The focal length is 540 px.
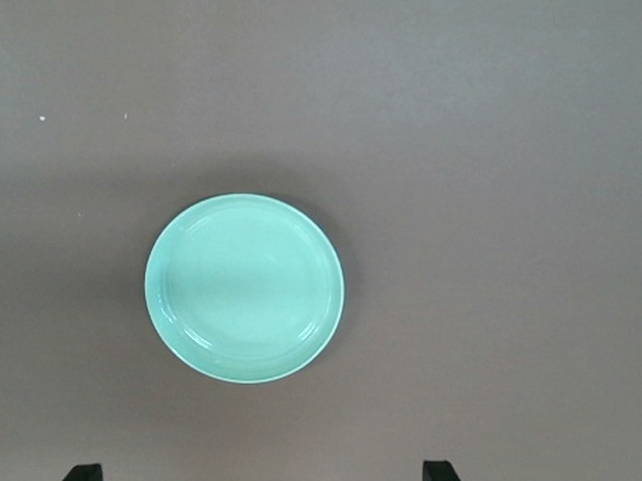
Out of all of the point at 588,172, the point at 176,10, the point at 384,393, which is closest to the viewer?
the point at 176,10

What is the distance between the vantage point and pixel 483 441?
602 millimetres

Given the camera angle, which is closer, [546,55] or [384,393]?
[546,55]

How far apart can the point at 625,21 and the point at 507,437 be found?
435mm

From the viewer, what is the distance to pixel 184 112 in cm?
52.1

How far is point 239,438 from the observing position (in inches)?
23.48

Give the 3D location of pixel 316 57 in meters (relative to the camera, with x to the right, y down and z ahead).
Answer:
(-0.005, -0.169, 0.513)

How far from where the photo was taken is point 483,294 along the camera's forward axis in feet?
1.854

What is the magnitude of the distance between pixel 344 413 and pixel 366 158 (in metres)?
0.279

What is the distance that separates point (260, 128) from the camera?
0.526 m

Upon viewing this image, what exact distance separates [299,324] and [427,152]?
0.215 metres

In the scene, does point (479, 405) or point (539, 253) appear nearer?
point (539, 253)

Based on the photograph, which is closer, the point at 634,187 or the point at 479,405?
the point at 634,187

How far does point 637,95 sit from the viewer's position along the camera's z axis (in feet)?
1.724

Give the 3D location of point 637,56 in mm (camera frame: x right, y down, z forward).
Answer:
(291, -169, 518)

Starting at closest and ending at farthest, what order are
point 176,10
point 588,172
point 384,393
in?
point 176,10 < point 588,172 < point 384,393

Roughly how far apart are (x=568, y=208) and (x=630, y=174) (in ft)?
0.212

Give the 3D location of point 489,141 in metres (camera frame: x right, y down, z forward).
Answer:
(0.161, -0.094, 0.532)

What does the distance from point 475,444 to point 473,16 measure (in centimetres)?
44.6

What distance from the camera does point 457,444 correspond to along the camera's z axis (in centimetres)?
60.3

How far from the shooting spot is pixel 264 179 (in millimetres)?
536

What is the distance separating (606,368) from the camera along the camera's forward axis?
23.06 inches

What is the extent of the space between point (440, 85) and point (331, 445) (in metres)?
0.399
